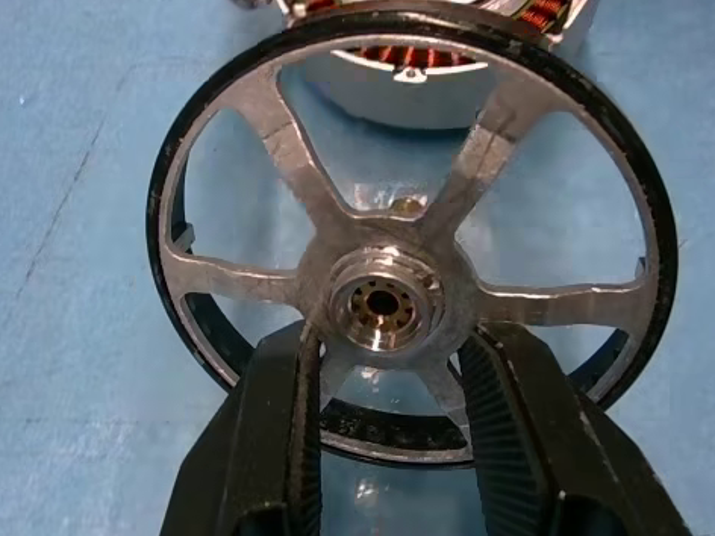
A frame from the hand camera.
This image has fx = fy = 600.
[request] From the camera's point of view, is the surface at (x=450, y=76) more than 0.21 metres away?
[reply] no
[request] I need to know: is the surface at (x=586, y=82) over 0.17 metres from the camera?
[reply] no
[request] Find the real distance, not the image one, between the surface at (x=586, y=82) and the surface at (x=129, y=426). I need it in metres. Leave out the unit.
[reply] 0.128
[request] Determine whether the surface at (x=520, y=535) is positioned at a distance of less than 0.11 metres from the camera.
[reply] yes
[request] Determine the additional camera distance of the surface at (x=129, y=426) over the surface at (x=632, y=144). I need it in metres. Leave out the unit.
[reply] 0.066
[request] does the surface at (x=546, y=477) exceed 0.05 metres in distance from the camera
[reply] yes
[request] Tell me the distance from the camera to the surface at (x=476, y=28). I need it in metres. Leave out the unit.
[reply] 0.076
